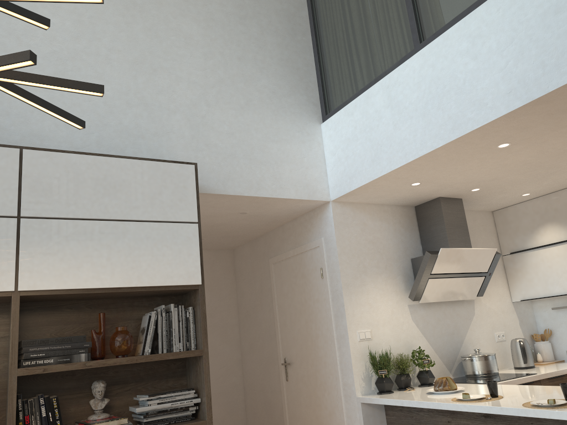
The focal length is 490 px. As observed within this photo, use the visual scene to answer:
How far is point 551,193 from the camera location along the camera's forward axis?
4.61 m

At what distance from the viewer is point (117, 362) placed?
2.65 meters

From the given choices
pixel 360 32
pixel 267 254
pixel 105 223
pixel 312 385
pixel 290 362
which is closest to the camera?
pixel 105 223

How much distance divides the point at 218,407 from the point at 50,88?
454 centimetres

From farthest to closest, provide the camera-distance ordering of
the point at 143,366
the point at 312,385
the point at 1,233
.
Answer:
1. the point at 312,385
2. the point at 143,366
3. the point at 1,233

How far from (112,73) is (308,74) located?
1718 mm

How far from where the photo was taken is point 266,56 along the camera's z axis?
419 centimetres

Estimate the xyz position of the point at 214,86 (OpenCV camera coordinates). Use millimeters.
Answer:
(-539, -990, 3842)

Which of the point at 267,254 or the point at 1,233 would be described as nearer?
the point at 1,233

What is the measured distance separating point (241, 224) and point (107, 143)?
5.32 feet

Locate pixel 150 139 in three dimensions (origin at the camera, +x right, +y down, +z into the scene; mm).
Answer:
(-936, -512, 3450)

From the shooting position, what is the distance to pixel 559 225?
4534mm

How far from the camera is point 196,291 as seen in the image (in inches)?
119

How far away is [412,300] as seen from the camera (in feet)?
13.6

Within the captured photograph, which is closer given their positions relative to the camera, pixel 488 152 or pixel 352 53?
pixel 488 152

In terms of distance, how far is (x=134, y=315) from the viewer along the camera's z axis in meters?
3.07

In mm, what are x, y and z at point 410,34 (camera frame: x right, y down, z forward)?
(891, -1249, 3445)

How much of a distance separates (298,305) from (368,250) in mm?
845

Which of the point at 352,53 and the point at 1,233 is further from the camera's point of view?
the point at 352,53

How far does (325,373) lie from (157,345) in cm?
169

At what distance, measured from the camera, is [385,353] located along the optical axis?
3.76 metres

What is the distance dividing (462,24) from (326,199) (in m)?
1.68

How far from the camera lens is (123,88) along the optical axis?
3.45 meters
